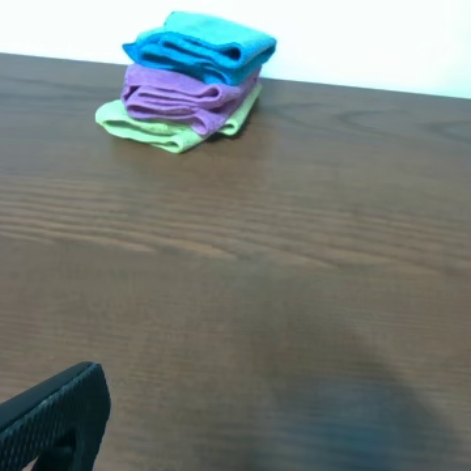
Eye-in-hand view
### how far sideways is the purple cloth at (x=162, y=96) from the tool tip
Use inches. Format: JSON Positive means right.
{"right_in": -5.2}

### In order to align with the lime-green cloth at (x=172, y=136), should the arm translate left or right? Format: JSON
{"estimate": "left"}

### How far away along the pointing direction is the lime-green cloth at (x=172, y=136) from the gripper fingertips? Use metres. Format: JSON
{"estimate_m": 0.350}

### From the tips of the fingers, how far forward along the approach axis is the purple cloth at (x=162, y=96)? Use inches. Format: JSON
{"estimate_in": 14.1}

